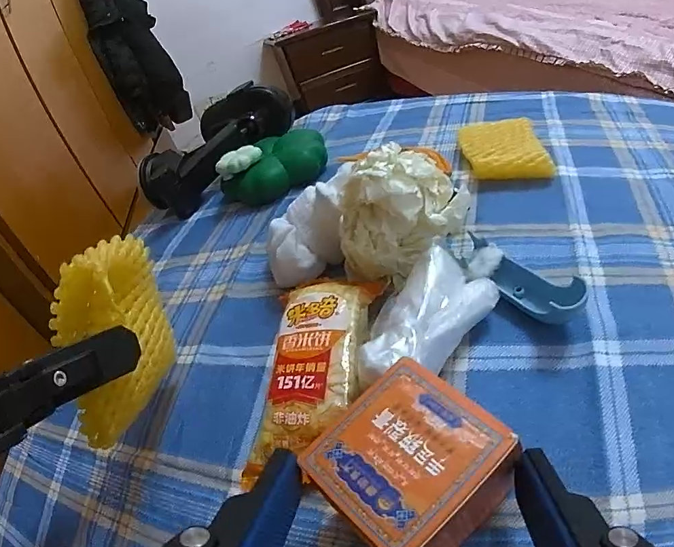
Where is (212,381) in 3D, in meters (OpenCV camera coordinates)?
(-0.067, 0.055, 0.210)

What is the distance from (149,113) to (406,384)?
172.2 centimetres

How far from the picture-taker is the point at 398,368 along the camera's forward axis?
12.2cm

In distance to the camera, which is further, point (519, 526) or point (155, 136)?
point (155, 136)

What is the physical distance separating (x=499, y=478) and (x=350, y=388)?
0.075 metres

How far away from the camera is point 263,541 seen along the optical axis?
3.15 inches

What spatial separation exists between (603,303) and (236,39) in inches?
83.98

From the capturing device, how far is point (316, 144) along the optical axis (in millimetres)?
337

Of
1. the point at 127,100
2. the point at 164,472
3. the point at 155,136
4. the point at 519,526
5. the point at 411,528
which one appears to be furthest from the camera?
the point at 155,136

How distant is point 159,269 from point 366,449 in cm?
27.2

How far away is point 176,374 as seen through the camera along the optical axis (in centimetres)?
22.6

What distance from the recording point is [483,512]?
0.328 ft

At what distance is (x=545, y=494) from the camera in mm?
78

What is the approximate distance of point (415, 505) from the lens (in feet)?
0.295

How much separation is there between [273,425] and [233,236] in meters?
0.186

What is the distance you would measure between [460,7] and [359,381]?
1.531 metres

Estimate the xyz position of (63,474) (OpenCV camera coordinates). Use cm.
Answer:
(-18.2, 11.4, 20.2)

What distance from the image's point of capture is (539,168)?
0.238 m

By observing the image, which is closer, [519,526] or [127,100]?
[519,526]

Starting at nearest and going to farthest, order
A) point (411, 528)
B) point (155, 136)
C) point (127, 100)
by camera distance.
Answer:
point (411, 528) → point (127, 100) → point (155, 136)

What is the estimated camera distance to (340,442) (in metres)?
0.110

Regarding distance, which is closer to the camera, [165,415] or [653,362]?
[653,362]

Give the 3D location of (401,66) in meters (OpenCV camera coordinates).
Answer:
(0.225, -0.868, 1.562)
